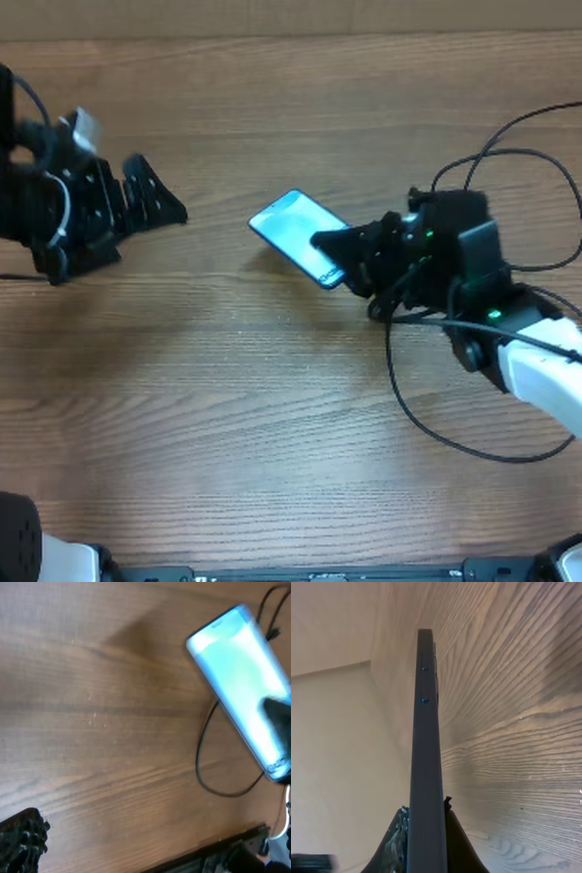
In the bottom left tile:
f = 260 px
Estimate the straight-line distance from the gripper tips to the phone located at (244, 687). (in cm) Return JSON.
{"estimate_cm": 17.4}
